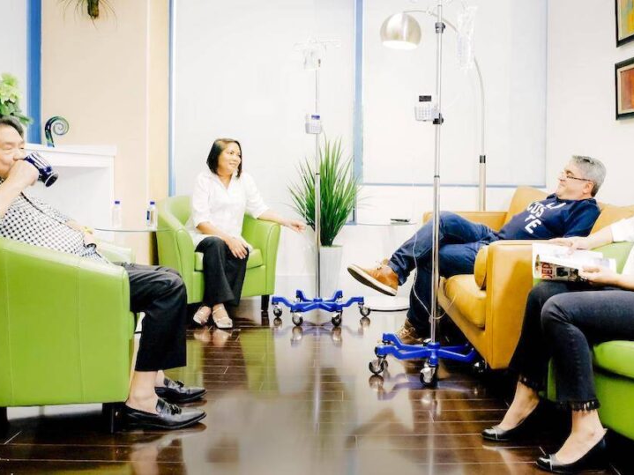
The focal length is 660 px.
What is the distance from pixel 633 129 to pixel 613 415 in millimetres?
1944

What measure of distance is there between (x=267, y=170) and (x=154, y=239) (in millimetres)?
994

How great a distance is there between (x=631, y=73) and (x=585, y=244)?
4.15 ft

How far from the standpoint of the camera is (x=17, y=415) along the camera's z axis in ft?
8.67

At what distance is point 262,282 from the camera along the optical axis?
14.9 feet

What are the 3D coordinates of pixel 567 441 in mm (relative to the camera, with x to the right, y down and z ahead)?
(816, 668, 2115)

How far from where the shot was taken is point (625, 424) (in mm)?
2073

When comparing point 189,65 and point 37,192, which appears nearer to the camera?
point 37,192

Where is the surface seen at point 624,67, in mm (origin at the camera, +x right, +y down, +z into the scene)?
(1688, -935, 3539)

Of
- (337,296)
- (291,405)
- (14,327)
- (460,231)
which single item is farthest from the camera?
(337,296)

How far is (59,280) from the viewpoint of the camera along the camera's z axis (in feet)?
7.51

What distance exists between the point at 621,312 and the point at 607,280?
171 millimetres

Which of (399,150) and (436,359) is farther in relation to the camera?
(399,150)

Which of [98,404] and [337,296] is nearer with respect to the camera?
[98,404]

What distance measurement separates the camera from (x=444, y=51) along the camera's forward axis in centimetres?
492

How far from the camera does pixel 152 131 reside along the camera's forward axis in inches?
183

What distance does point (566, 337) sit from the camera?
2.09 m

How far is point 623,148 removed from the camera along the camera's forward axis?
11.8 feet

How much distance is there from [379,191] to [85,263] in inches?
119

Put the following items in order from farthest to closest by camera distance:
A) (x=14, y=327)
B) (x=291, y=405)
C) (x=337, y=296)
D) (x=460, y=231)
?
1. (x=337, y=296)
2. (x=460, y=231)
3. (x=291, y=405)
4. (x=14, y=327)

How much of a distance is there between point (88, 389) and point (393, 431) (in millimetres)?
1095

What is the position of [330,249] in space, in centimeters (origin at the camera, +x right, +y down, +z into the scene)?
(10, 9, 471)

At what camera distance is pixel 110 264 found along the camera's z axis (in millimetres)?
2395
